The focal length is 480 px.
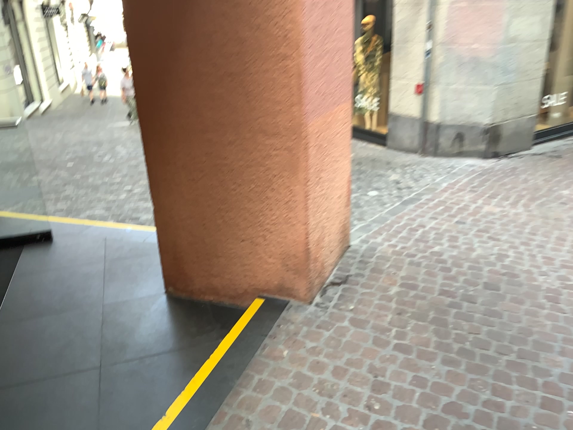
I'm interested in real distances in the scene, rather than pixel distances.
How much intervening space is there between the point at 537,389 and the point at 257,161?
5.41ft

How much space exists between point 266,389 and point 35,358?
1.33 meters

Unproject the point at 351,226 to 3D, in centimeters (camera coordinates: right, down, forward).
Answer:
(57, 9, 389)

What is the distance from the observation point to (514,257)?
11.1 feet

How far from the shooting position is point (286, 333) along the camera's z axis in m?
2.46

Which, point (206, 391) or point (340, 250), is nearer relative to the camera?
point (206, 391)

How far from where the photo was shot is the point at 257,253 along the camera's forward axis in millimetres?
2658

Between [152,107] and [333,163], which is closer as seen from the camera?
[152,107]

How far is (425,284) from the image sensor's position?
2994 millimetres

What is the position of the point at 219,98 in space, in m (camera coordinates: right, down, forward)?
(-0.31, -0.58, 2.39)

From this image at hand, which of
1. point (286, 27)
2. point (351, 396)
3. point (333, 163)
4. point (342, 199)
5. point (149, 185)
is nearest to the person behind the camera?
point (351, 396)

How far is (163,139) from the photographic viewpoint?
2.60m

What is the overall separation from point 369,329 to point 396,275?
70cm

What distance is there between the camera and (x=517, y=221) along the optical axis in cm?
403

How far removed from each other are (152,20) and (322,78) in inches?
36.4

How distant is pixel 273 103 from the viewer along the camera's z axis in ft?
7.56

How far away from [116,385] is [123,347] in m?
0.31

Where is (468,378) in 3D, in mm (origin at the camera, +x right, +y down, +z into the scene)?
(831, 728, 2135)

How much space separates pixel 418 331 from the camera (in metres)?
2.49

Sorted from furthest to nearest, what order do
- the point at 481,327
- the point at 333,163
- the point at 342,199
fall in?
the point at 342,199
the point at 333,163
the point at 481,327

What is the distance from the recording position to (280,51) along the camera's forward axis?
2207 millimetres

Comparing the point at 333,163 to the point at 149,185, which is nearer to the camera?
the point at 149,185

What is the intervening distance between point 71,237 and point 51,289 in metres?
0.90
